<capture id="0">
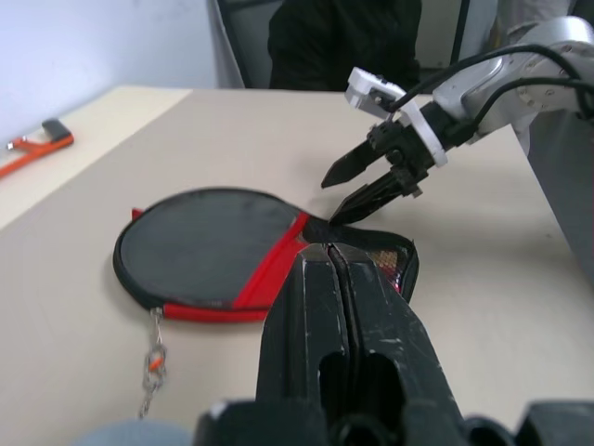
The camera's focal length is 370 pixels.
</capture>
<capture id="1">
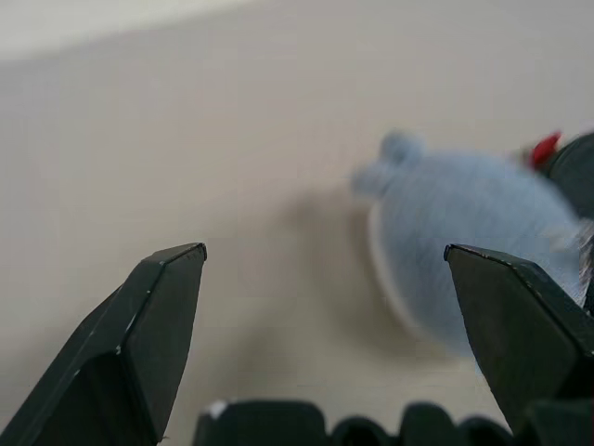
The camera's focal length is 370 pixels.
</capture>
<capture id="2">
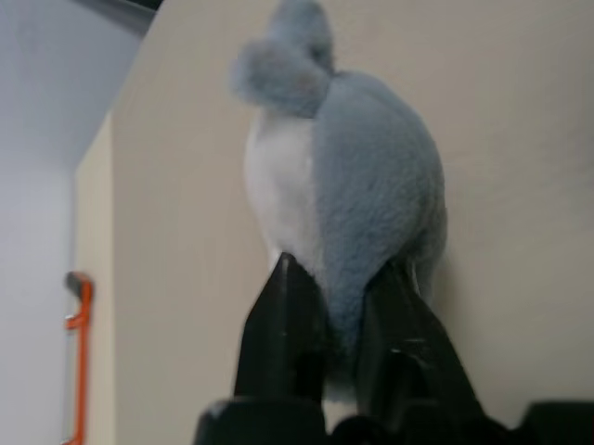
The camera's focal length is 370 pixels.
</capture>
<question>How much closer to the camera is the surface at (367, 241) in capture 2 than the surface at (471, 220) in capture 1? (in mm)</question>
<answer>62</answer>
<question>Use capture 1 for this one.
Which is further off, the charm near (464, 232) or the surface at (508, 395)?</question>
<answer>charm near (464, 232)</answer>
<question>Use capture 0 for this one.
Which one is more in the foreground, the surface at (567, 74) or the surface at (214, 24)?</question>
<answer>surface at (567, 74)</answer>
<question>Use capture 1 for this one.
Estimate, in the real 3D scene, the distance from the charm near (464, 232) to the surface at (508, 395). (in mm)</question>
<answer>67</answer>
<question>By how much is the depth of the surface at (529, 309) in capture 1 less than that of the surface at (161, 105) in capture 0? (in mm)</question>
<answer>645</answer>
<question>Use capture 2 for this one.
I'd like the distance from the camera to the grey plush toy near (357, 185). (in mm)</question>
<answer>73</answer>
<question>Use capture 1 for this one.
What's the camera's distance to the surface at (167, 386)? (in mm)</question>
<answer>73</answer>
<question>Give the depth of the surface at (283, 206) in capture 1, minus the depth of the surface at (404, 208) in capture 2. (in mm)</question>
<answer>129</answer>
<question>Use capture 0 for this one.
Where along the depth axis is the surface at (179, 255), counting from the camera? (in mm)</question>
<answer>357</answer>
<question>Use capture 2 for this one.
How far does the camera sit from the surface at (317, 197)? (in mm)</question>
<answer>73</answer>
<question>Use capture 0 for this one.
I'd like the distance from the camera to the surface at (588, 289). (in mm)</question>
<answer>298</answer>
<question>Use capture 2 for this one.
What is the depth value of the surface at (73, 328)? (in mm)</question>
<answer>596</answer>
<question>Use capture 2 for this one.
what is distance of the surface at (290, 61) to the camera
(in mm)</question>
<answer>78</answer>
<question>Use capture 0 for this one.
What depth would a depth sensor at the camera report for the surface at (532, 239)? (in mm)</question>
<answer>348</answer>
